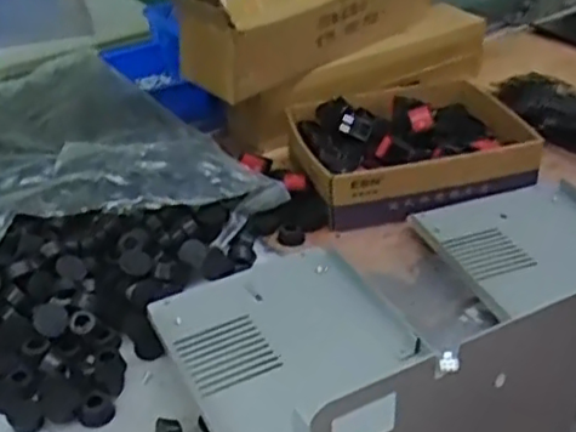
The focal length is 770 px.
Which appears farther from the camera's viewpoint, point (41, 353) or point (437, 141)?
point (437, 141)

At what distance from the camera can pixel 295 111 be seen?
776 mm

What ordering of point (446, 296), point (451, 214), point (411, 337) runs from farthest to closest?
point (451, 214) > point (446, 296) > point (411, 337)

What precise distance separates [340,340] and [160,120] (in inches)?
12.29

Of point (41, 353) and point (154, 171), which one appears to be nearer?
point (41, 353)

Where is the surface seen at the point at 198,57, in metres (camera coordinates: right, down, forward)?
(-0.084, -0.148, 0.719)

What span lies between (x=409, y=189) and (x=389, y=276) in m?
0.088

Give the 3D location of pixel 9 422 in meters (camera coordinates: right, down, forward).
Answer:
(-0.186, 0.138, 0.514)

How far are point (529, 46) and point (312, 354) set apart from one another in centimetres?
61.1

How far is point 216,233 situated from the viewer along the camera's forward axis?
2.135 ft

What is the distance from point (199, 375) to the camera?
0.523 m

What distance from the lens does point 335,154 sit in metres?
0.715

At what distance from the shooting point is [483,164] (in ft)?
2.298

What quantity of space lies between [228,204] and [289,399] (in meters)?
0.208

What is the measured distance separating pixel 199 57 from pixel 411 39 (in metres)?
0.263

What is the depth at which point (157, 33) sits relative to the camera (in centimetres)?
92.3

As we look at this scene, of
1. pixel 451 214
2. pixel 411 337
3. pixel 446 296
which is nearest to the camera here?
pixel 411 337

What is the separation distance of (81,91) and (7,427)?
1.303 ft

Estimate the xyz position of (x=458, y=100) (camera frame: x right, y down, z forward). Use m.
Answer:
(0.171, -0.116, 0.771)

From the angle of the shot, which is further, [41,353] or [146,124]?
[146,124]

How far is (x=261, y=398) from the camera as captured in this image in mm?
505

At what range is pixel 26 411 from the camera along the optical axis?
520mm

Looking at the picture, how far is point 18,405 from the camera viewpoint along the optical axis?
52.6cm
